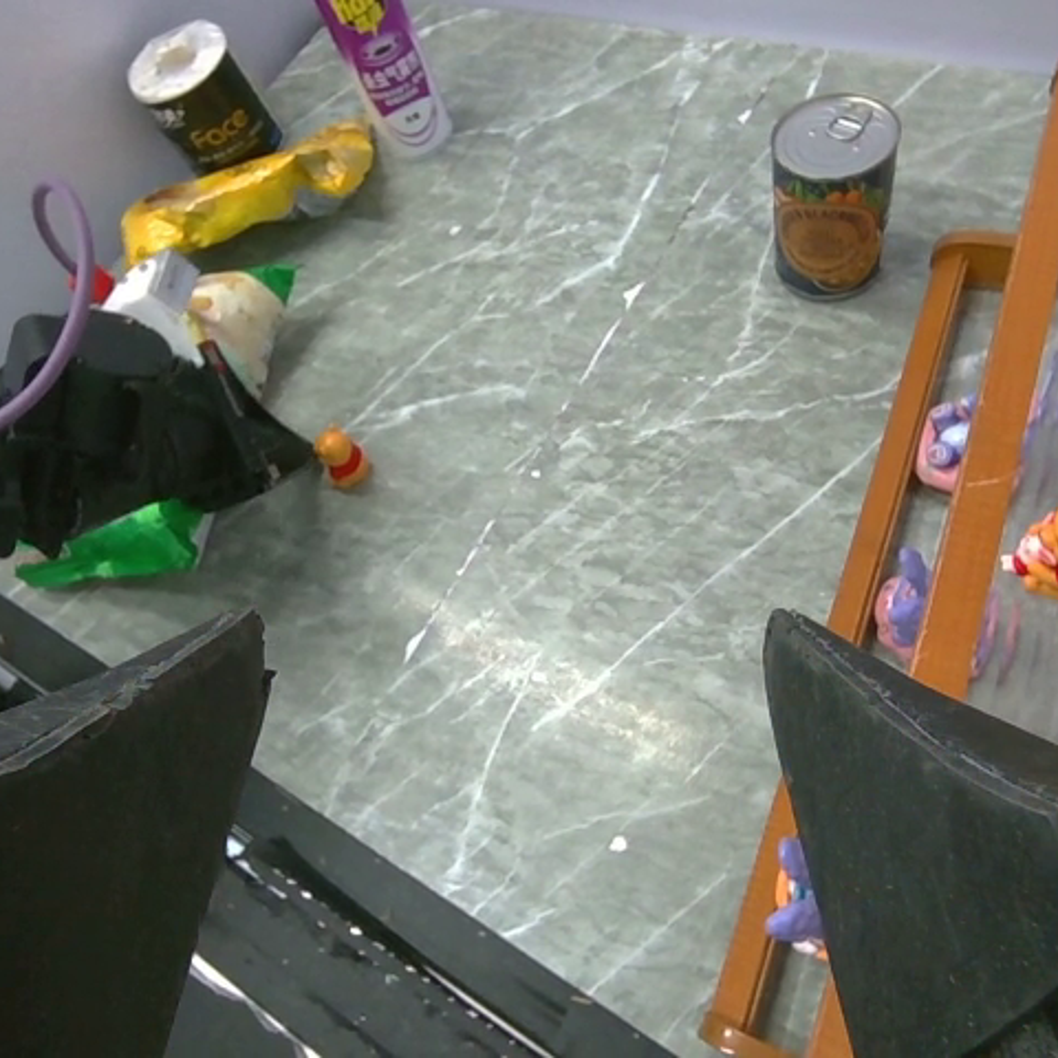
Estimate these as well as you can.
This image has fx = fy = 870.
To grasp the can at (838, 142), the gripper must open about 0.068 m.
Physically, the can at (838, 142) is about 0.125 m in length.
